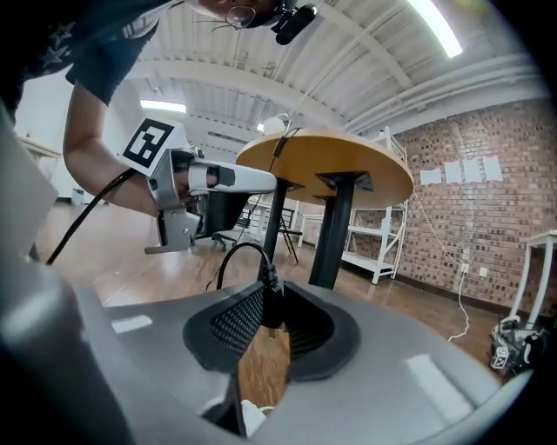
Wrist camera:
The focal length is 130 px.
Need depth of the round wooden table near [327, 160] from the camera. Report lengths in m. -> That's 0.376 m.
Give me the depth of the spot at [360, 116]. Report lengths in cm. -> Roughly 154.0 cm from the viewpoint.
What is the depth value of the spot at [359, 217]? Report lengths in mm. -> I'd estimate 1978 mm.
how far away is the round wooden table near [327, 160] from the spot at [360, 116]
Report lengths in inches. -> The distance is about 85.1 in.
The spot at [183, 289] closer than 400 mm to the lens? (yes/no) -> No.
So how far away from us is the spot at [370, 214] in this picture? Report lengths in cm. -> 179.1 cm.
